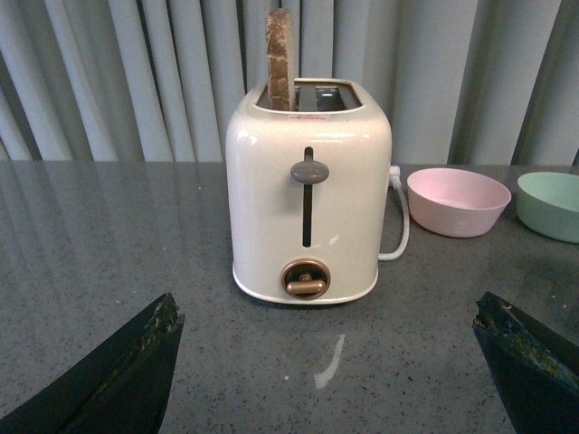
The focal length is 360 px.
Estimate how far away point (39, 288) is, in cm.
34.2
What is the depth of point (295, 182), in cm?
25.2
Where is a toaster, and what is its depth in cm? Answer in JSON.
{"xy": [308, 167], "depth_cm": 23.2}
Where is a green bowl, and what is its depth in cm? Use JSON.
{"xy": [559, 194], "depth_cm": 47.8}
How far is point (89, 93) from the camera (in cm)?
58.8
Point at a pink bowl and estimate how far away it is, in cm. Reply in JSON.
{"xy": [469, 214], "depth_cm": 39.1}
